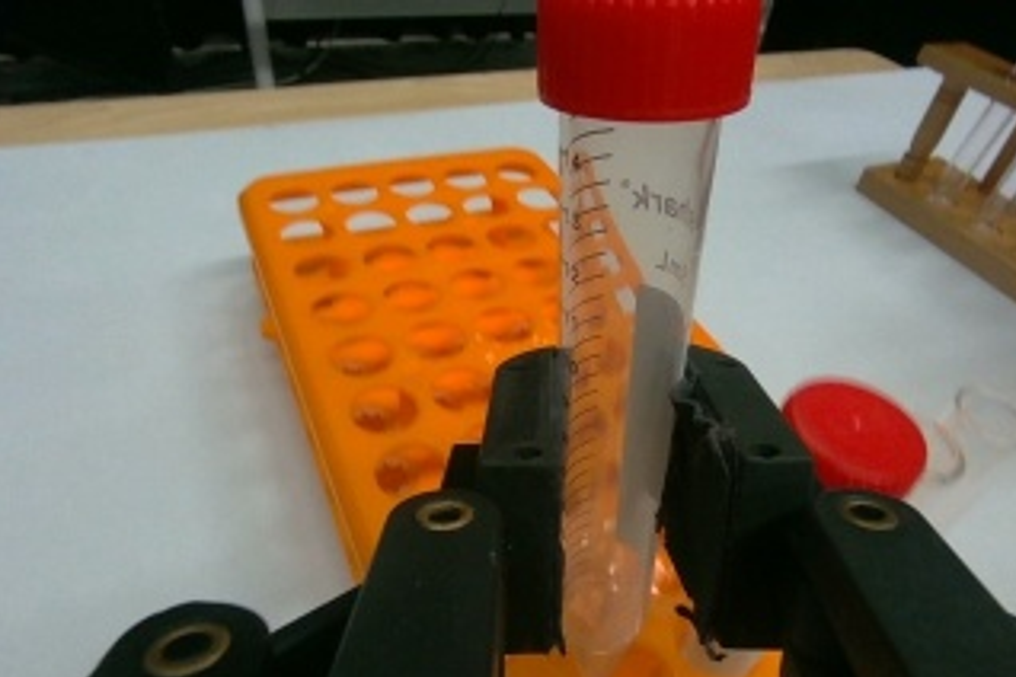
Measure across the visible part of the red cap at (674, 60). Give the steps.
Real span ≈ 2.0 cm
Endpoints: (538, 60), (752, 60)
Span in the image = 752 - 538 = 214 px
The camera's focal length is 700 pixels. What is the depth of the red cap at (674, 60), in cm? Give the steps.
Distance = focal length * real span / span in the image = 700 * 2.0 / 214 = 6.5 cm
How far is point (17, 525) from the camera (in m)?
0.20
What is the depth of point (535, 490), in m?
0.08
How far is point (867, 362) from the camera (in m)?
0.30
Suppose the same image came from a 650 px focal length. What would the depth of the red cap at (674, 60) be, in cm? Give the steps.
Distance = focal length * real span / span in the image = 650 * 2.0 / 214 = 6.1 cm
